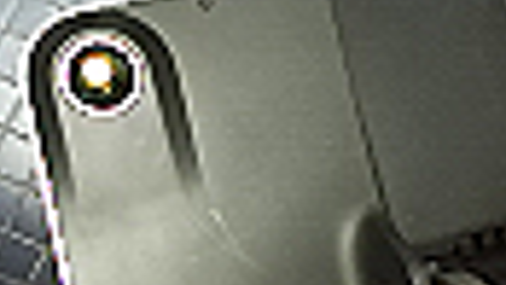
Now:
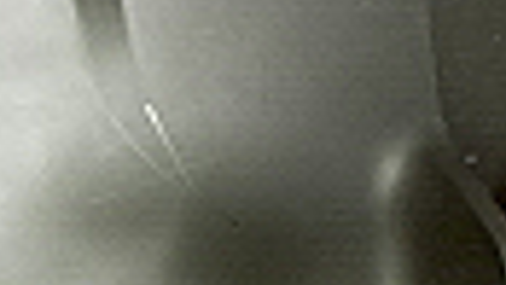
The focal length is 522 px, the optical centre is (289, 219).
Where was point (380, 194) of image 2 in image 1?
[343, 245]
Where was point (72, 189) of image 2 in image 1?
[177, 256]
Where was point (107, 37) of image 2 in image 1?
[191, 177]
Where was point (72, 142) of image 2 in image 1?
[176, 232]
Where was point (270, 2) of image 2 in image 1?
[273, 148]
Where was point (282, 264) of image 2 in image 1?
out of view
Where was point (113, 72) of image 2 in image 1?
[195, 194]
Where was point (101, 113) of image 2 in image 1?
[190, 216]
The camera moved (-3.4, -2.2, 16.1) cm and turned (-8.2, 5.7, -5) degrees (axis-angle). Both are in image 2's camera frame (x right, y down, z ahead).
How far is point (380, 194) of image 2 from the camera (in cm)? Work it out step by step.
Match in image 1: (343, 245)
Lens distortion: small
Corrected for the turn = (343, 245) rotated by (8.2, -5.7, 5) degrees = (292, 173)
Disparity in x = 292 − 380 = -88 px
Pixels from centre = 292 − 289 = 3 px
Depth = (focal length × move right − pixels from centre × move ahead) / disparity = (522 × (-3.4) − 3 × 16.1) / (-88) = (-1774.8 − 48.3) / (-88) = -1823.1 / (-88) = 20.7 cm
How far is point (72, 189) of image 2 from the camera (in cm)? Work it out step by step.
Match in image 1: (177, 256)
Lens distortion: small
Corrected for the turn = (177, 256) rotated by (8.2, -5.7, 5) degrees = (121, 169)
Disparity in x = 121 − 72 = 49 px
Pixels from centre = 121 − 289 = -168 px
Depth = (focal length × move right − pixels from centre × move ahead) / disparity = (522 × (-3.4) − (-168) × 16.1) / 49 = (-1774.8 − (-2704.8)) / 49 = 930 / 49 = 19.0 cm
